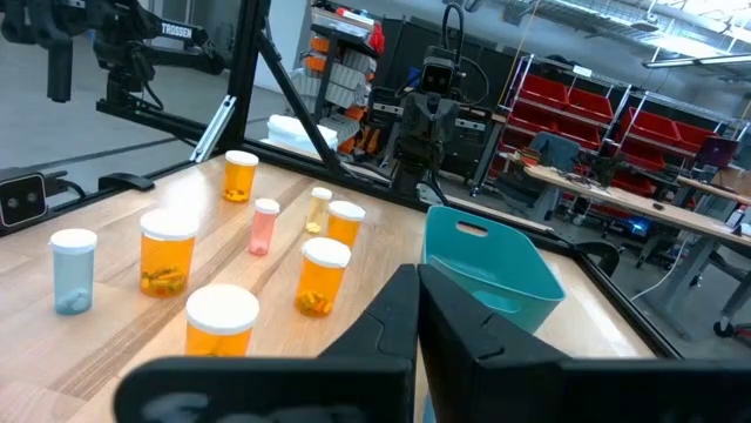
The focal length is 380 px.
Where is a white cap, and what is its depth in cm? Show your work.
Position in the image: (223, 307)
Edge pixels: (185, 309), (258, 309)
Span in the image = 258 - 185 = 73 px
True span: about 4.4 cm
Distance from the camera = focal length * true span / span in the image = 380 * 4.4 / 73 = 22.9 cm
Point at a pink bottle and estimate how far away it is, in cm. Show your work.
Position in the image: (266, 206)
Edge pixels: (260, 255), (268, 198)
Span in the image = sqrt((268 - 260)^2 + (255 - 198)^2) = 58 px
True span: about 6.7 cm
Distance from the camera = focal length * true span / span in the image = 380 * 6.7 / 58 = 43.9 cm
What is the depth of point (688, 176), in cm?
360.7
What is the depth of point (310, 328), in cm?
34.9
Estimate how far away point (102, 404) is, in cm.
23.1
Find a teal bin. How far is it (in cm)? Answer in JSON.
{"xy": [481, 252], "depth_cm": 55.2}
